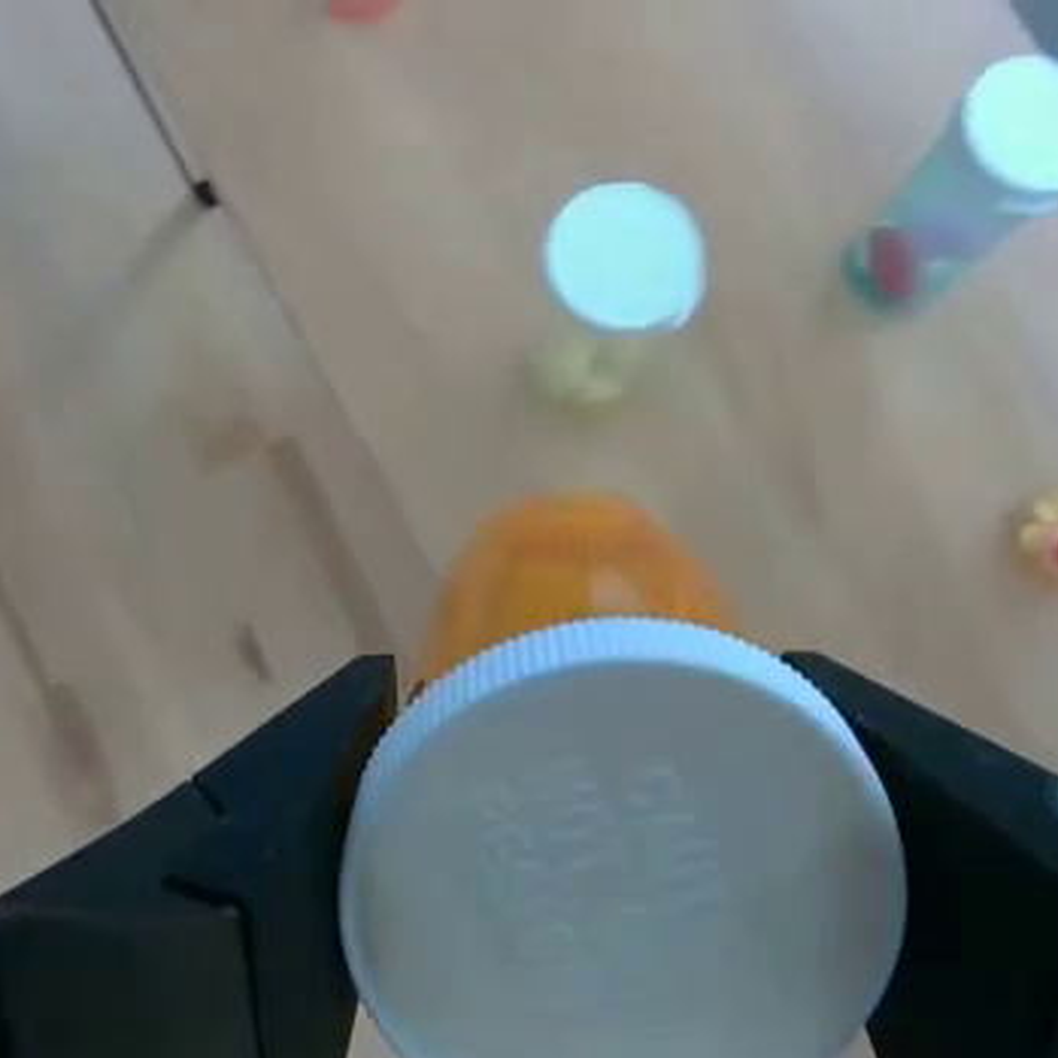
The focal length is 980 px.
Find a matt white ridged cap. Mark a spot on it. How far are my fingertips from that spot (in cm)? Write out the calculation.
Where the fingertips would meet: at (613, 705), depth ≈ 10.9 cm
Matt white ridged cap: at (622, 850), depth ≈ 7.3 cm
Forward = object depth - fingertip depth = 7.3 - 10.9 = -3.6 cm
Right of the fingertips ≈ -0.3 cm
Down from the fingertips ≈ 0.5 cm
Total distance = √(forward² + right² + down²) = √((-3.6)² + (-0.3)² + 0.5²) = 3.6 cm
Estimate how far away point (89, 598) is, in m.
0.348
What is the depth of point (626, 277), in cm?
15.9
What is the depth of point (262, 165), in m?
0.225
